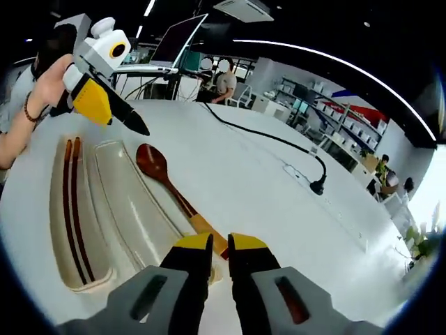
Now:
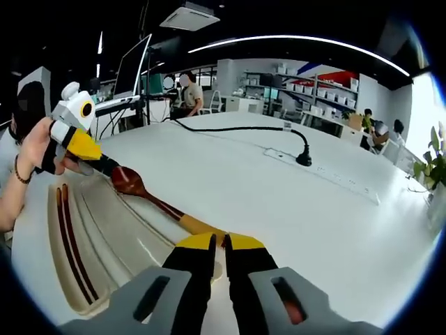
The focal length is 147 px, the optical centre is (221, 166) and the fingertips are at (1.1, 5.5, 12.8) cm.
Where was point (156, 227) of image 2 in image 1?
[170, 218]
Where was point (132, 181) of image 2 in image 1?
[157, 164]
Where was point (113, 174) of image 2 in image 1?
[140, 150]
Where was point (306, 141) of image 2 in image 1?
[325, 171]
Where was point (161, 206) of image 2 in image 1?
[178, 199]
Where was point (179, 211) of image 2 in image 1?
[193, 208]
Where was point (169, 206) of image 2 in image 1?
[185, 200]
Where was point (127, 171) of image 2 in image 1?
[154, 151]
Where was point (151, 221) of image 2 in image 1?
[167, 210]
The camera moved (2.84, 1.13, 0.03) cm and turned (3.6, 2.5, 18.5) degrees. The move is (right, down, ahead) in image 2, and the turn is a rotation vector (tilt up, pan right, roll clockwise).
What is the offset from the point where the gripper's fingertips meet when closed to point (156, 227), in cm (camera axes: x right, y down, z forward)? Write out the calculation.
In image 1: (170, 218)
Lens distortion: too large to triangulate
Depth ~ 13.3 cm
Right of the camera ~ -6.7 cm
Down from the camera ~ 6.3 cm
From the fingertips = (right, down, depth) - fingertips = (-6.7, 6.3, 13.3) - (1.1, 5.5, 12.8) = (-7.8, 0.8, 0.5) cm
Between the fingers? no
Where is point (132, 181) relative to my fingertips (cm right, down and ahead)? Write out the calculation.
In image 1: (157, 164)
Lens distortion: too large to triangulate
Depth ~ 16.7 cm
Right of the camera ~ -11.6 cm
Down from the camera ~ 1.9 cm
From the fingertips = (right, down, depth) - fingertips = (-11.6, 1.9, 16.7) - (1.1, 5.5, 12.8) = (-12.7, -3.6, 3.9) cm
Between the fingers? no
